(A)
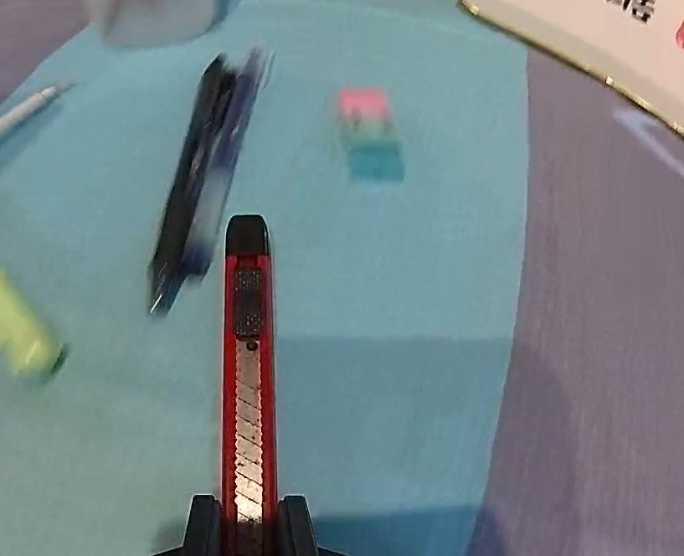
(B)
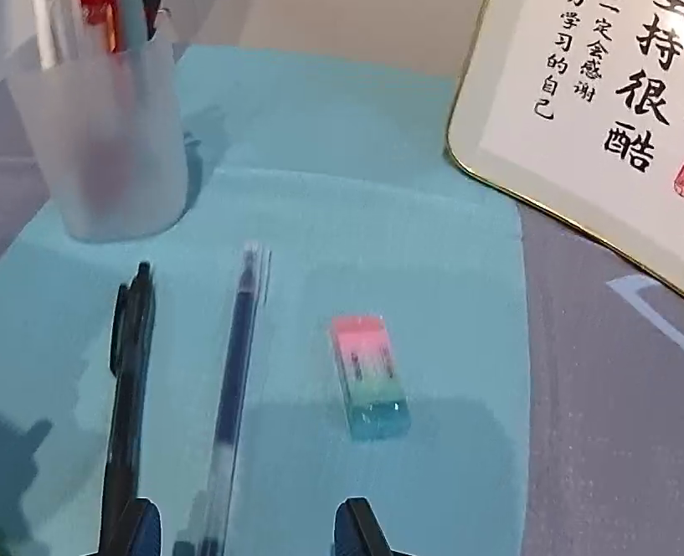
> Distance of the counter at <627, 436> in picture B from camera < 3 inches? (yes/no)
No
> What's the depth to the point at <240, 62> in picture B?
The point at <240, 62> in picture B sits about 15.0 inches away.
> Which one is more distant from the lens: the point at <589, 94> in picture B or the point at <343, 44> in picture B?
The more distant is the point at <343, 44> in picture B.
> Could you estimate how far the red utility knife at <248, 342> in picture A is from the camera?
The red utility knife at <248, 342> in picture A sits about 5.4 inches away.
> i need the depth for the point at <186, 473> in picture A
That's 4.8 inches.
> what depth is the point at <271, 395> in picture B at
It's roughly 7.1 inches from the lens.
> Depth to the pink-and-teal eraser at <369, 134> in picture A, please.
7.4 inches from the camera.
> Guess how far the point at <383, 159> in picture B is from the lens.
It's roughly 11.4 inches from the lens.
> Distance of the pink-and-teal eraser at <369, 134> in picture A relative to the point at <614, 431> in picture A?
I get 5.2 inches.
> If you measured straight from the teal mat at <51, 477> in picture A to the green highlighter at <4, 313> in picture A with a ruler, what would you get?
About 2.2 inches, straight-line.
